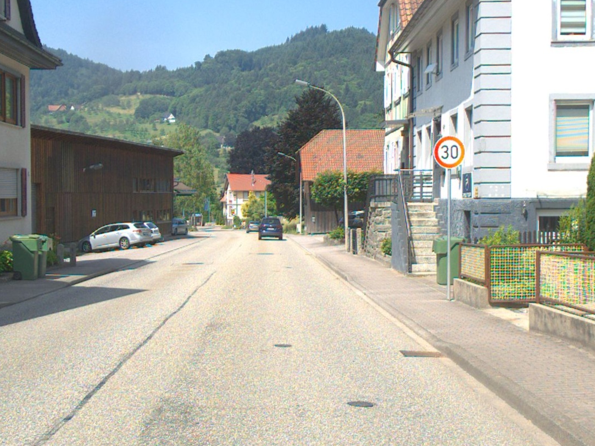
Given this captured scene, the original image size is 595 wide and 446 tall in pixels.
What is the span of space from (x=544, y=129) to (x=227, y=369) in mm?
13592

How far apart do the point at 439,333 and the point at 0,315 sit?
24.7 feet

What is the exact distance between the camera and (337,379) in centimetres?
872

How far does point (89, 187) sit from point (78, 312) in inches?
1761

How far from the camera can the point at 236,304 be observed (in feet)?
52.7

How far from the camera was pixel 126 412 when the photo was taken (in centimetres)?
703

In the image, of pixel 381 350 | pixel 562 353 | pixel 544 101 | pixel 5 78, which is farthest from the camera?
pixel 5 78

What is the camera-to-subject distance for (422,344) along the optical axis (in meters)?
11.3

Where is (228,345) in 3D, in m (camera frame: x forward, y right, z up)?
(10.93, -0.85, -1.44)

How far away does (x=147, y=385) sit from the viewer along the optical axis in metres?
8.06

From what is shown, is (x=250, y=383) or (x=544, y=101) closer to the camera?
(x=250, y=383)

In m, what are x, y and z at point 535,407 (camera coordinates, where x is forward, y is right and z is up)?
(7.31, 1.94, -1.44)

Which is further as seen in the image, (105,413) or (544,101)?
(544,101)

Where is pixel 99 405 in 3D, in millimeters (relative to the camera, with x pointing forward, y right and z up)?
(7128, -1604, -1408)

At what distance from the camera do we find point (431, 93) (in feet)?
90.3

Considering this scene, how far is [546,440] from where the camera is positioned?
6510mm

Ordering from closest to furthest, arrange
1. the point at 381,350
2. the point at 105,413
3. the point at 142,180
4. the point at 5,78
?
the point at 105,413 < the point at 381,350 < the point at 5,78 < the point at 142,180

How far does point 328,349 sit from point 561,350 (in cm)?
269

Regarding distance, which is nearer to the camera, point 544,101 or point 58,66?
point 544,101

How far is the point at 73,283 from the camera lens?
22282 mm

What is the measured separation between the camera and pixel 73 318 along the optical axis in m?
13.9

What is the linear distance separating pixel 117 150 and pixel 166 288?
45.1 m

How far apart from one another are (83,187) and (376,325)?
46685 millimetres
